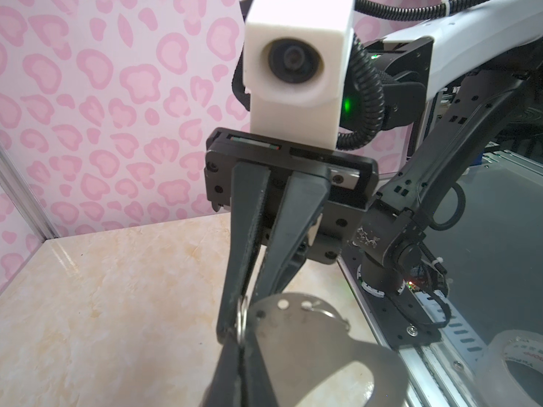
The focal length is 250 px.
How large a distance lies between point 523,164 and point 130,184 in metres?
1.021

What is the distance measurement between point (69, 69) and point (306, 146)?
587 millimetres

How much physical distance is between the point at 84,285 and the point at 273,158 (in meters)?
0.541

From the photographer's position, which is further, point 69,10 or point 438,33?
point 69,10

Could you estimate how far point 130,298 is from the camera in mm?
442

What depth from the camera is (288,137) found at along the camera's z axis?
0.151m

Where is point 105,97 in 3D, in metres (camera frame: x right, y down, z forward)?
(-0.370, -0.222, 0.501)

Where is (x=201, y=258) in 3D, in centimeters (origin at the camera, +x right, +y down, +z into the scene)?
(-15.2, 11.1, 51.5)

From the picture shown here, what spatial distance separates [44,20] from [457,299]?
2.815ft

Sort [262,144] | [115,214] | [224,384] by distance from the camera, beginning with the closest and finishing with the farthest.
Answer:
[224,384], [262,144], [115,214]

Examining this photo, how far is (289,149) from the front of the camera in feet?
0.480

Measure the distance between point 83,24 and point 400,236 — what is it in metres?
0.648

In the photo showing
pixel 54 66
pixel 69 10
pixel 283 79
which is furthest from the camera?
pixel 54 66

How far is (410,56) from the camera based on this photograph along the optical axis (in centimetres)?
20.7

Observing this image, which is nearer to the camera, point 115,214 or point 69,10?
point 69,10

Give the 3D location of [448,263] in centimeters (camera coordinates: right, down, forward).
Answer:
(30.7, 9.9, 48.6)

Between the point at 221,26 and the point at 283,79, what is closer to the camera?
the point at 283,79

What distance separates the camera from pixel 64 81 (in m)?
0.466

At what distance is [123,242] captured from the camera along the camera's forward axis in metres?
0.566

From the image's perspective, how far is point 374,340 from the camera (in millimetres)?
384

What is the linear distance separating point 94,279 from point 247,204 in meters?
0.527

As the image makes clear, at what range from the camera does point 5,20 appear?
39.4 cm

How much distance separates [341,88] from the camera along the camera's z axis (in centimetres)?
10.6
